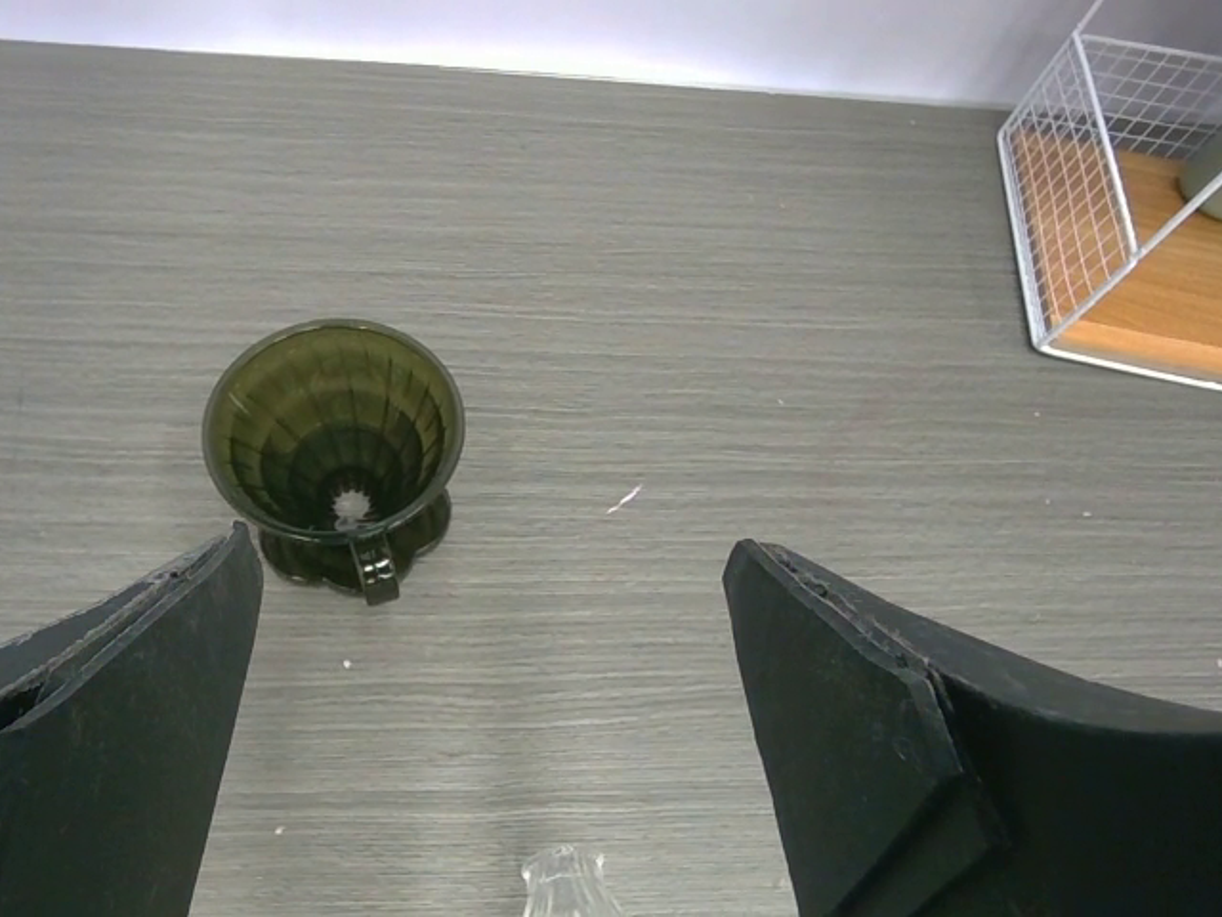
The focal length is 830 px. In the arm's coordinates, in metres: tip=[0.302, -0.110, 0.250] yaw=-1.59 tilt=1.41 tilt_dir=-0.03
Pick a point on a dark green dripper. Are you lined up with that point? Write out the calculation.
Dark green dripper: at (333, 430)
Going straight down, the gripper lands at: (450, 787)
Offset right in the picture ~ -0.063 m
Offset up in the picture ~ 0.152 m
Picture right, in the arm's axes = (cos(yaw), sin(yaw)) = (cos(-1.59), sin(-1.59)) = (-0.019, -1.000)
Picture up, in the arm's axes = (-sin(yaw), cos(yaw)) = (1.000, -0.019)
Move = offset right * picture right + offset up * picture up = -0.063 * (-0.019, -1.000) + 0.152 * (1.000, -0.019) = (0.153, 0.060) m
Target = tip + move = (0.302, -0.110) + (0.153, 0.060) = (0.455, -0.050) m
Distance to move = sqrt(0.153**2 + 0.060**2) = 0.164 m
Lined up (within 0.02 m)? 0.164 >= 0.02, so no
